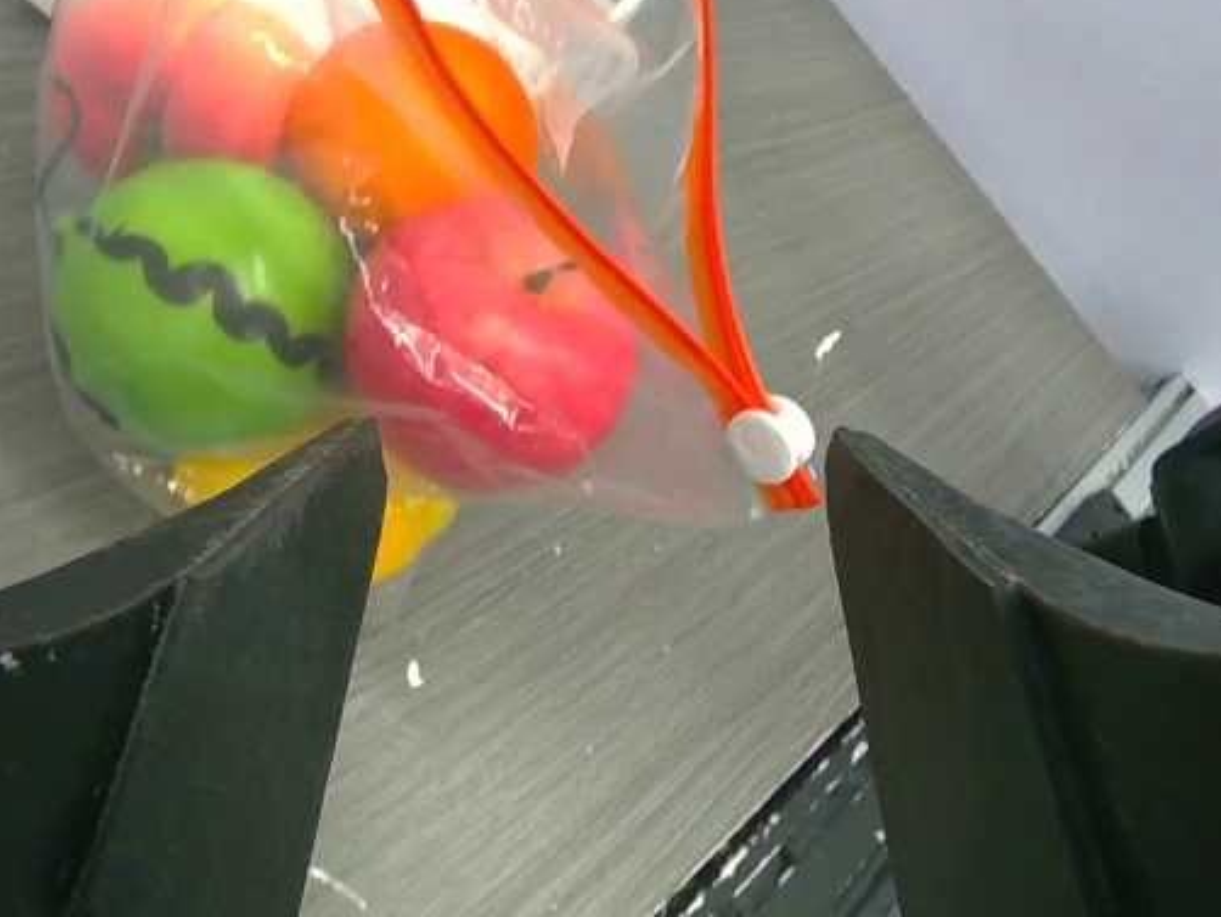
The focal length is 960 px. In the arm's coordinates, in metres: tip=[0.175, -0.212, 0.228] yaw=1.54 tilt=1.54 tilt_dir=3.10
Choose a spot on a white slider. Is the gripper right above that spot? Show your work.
White slider: at (774, 441)
Where the gripper would land: (275, 755)
Gap right in the image: about 0.046 m
Gap up in the image: about 0.021 m
Image right, in the arm's axes = (cos(yaw), sin(yaw)) = (cos(1.54), sin(1.54)) = (0.031, 1.000)
Image up, in the arm's axes = (-sin(yaw), cos(yaw)) = (-1.000, 0.031)
Move = gap right * image right + gap up * image up = 0.046 * (0.031, 1.000) + 0.021 * (-1.000, 0.031) = (-0.020, 0.047) m
Target = tip + move = (0.175, -0.212) + (-0.020, 0.047) = (0.155, -0.165) m
Length of the move = sqrt((-0.020)^2 + 0.047^2) = 0.051 m
Lined up (within 0.02 m)? 0.051 >= 0.02, so no
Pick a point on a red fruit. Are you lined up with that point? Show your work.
Red fruit: at (487, 356)
Where the gripper would land: (275, 755)
Gap right in the image: about 0.003 m
Gap up in the image: about 0.060 m
Image right, in the arm's axes = (cos(yaw), sin(yaw)) = (cos(1.54), sin(1.54)) = (0.031, 1.000)
Image up, in the arm's axes = (-sin(yaw), cos(yaw)) = (-1.000, 0.031)
Move = gap right * image right + gap up * image up = 0.003 * (0.031, 1.000) + 0.060 * (-1.000, 0.031) = (-0.060, 0.005) m
Target = tip + move = (0.175, -0.212) + (-0.060, 0.005) = (0.115, -0.207) m
Length of the move = sqrt((-0.060)^2 + 0.005^2) = 0.060 m
Lined up (within 0.02 m)? 0.060 >= 0.02, so no
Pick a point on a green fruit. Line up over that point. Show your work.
Green fruit: at (203, 278)
Where the gripper would land: (275, 755)
Gap right in the image: about -0.064 m
Gap up in the image: about 0.075 m
Image right, in the arm's axes = (cos(yaw), sin(yaw)) = (cos(1.54), sin(1.54)) = (0.031, 1.000)
Image up, in the arm's axes = (-sin(yaw), cos(yaw)) = (-1.000, 0.031)
Move = gap right * image right + gap up * image up = -0.064 * (0.031, 1.000) + 0.075 * (-1.000, 0.031) = (-0.077, -0.062) m
Target = tip + move = (0.175, -0.212) + (-0.077, -0.062) = (0.098, -0.274) m
Length of the move = sqrt((-0.077)^2 + (-0.062)^2) = 0.099 m
Already lined up (within 0.02 m)? 0.099 >= 0.02, so no
